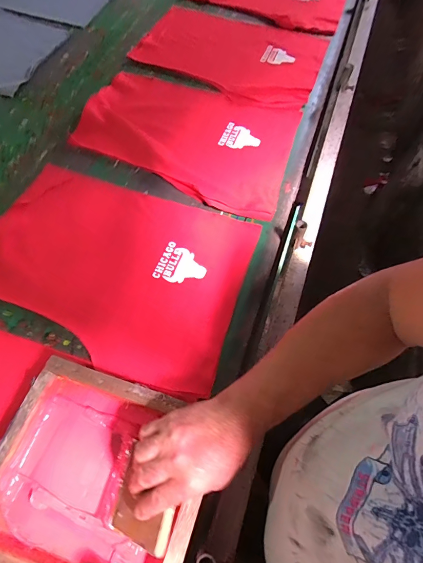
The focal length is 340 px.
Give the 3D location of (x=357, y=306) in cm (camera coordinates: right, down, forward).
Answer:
(17.0, 3.0, 41.4)

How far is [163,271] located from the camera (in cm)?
60.3

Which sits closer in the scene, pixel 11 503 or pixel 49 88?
pixel 11 503

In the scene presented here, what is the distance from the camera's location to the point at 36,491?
0.42 metres

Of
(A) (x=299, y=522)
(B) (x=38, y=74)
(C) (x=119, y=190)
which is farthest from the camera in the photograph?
(B) (x=38, y=74)

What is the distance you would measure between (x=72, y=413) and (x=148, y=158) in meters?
0.51

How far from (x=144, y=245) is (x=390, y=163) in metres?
1.74

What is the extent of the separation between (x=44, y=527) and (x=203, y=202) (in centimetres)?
57.3

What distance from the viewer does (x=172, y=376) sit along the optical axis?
0.51m

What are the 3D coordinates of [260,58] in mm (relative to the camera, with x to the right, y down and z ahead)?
(126, -589, 929)

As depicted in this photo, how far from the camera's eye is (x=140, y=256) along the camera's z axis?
61.0 centimetres

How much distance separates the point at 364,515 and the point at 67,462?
1.202 ft

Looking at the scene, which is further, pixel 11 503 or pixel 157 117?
pixel 157 117

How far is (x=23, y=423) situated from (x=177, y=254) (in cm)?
35.7

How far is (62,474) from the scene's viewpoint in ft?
1.45

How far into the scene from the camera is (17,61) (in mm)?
872

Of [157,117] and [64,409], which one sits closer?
[64,409]

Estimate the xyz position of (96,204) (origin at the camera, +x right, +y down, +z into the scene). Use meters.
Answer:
(-0.221, -0.145, 0.640)

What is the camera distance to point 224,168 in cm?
72.4

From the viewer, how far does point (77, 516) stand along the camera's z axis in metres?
0.42

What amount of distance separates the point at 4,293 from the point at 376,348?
1.843ft

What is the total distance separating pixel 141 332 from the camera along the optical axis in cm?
53.7

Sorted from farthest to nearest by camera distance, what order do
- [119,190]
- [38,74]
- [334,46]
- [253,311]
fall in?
[334,46] > [38,74] > [119,190] > [253,311]
